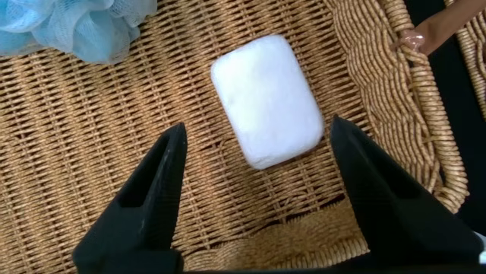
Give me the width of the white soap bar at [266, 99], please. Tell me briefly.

5.6 cm

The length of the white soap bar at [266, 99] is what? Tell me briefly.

I make the white soap bar at [266, 99] about 8.0 cm.

